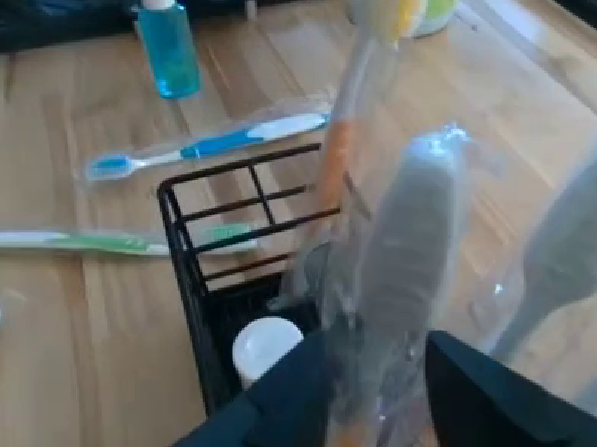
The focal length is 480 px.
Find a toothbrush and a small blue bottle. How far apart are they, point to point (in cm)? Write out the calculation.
Toothbrush: pixel (115, 167), depth ≈ 32.7 cm
Small blue bottle: pixel (165, 60), depth ≈ 37.1 cm
Offset across the image ≈ 9.4 cm
Depth offset = 37.1 - 32.7 = 4.4 cm
Distance = √(offset across the image² + depth offset²) = √(9.4² + 4.4²) = 10.4 cm
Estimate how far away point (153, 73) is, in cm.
38.3
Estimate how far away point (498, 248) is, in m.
0.30
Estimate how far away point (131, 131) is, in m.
0.37
